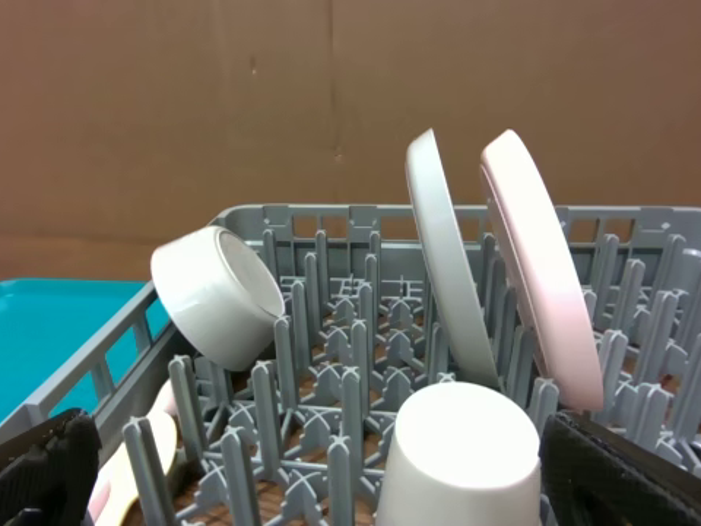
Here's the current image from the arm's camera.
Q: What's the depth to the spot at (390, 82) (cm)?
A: 55.4 centimeters
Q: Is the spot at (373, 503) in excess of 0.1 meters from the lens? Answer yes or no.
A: yes
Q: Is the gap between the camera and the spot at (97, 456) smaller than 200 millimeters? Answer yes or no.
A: yes
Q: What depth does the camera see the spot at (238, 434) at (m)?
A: 0.223 meters
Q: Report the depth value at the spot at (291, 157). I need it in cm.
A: 61.3 centimeters
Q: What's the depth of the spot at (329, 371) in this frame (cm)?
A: 36.3 centimeters
